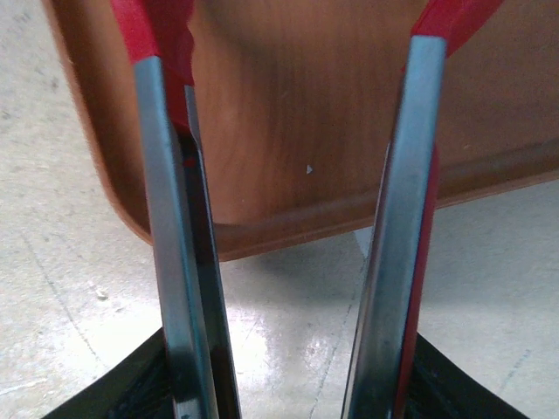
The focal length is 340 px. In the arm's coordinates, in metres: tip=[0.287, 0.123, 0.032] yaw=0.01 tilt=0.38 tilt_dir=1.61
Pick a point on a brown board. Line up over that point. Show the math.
Brown board: pixel (298, 78)
Spot straight below the gripper: (286, 291)
Gap right in the picture ≈ 0.006 m
Gap up in the picture ≈ 0.073 m
Picture right, in the arm's axes = (cos(yaw), sin(yaw)) = (cos(0.01), sin(0.01)) = (1.000, 0.010)
Picture up, in the arm's axes = (-sin(yaw), cos(yaw)) = (-0.010, 1.000)
Move = gap right · picture right + gap up · picture up = 0.006 · (1.000, 0.010) + 0.073 · (-0.010, 1.000) = (0.005, 0.073) m
Goal = tip + move = (0.287, 0.123) + (0.005, 0.073) = (0.292, 0.196) m
Length of the move = √(0.005² + 0.073²) = 0.073 m
Lined up before moving (within 0.02 m)? 0.073 ≥ 0.02, so no
